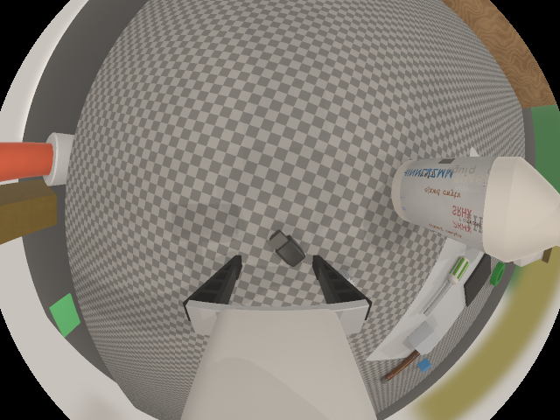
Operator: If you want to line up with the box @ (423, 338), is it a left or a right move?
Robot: right
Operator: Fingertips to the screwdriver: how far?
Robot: 0.269 metres
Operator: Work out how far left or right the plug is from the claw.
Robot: 0.009 metres right
